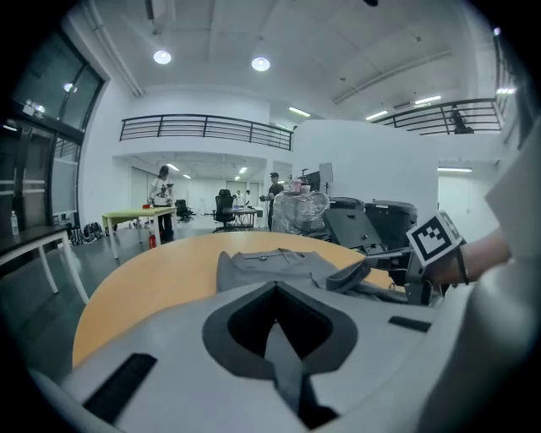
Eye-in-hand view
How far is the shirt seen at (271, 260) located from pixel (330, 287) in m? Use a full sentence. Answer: The estimated distance from pixel (330, 287) to the shirt seen at (271, 260) is 0.24 m.
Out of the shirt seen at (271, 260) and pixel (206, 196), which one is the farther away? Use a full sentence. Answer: Of the shirt seen at (271, 260) and pixel (206, 196), the one with the larger depth is pixel (206, 196).
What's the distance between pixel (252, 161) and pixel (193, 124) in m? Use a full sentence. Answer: The direct distance between pixel (252, 161) and pixel (193, 124) works out to 2.35 m.
